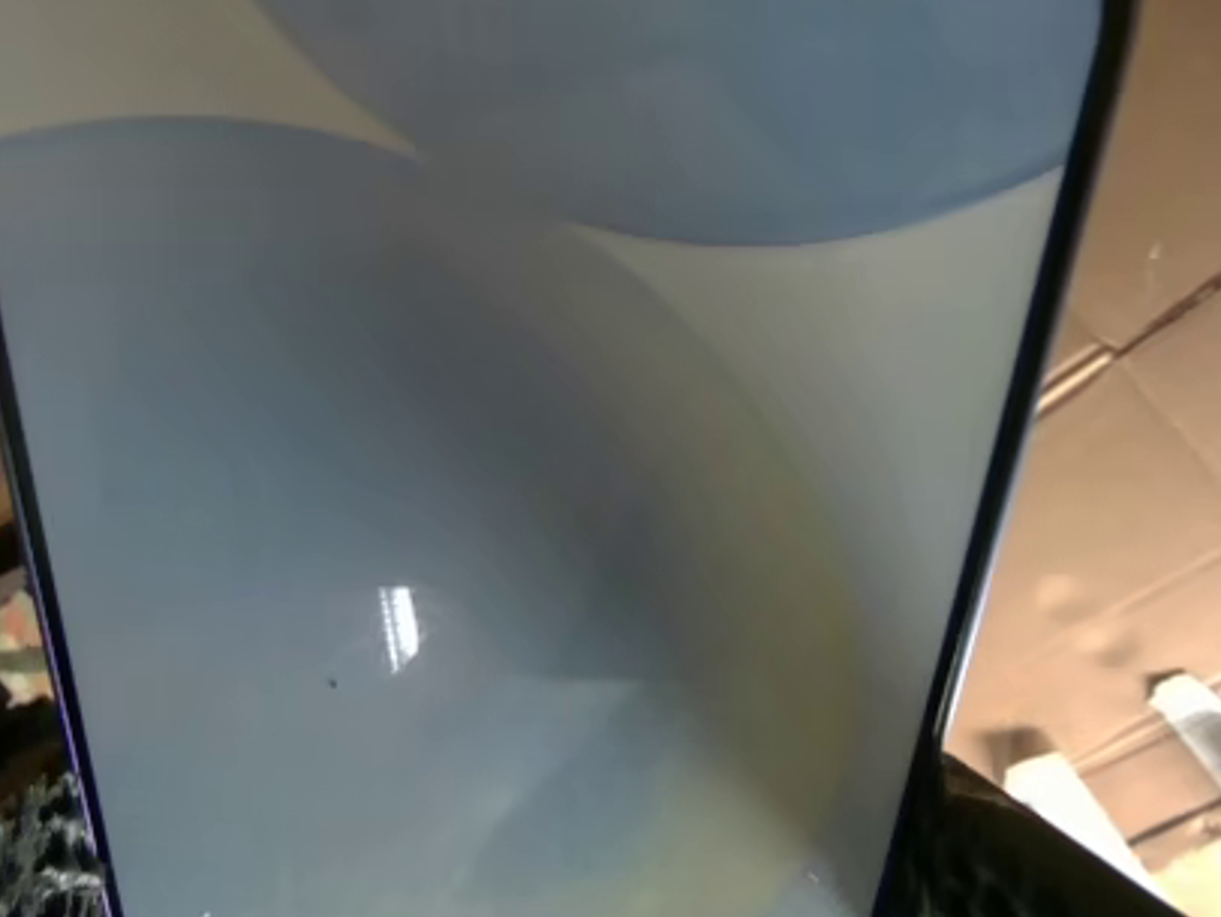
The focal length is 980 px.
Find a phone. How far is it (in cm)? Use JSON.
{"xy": [521, 220], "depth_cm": 6.5}
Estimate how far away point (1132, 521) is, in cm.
80.9
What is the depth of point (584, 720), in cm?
8.1
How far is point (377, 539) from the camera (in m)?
0.075
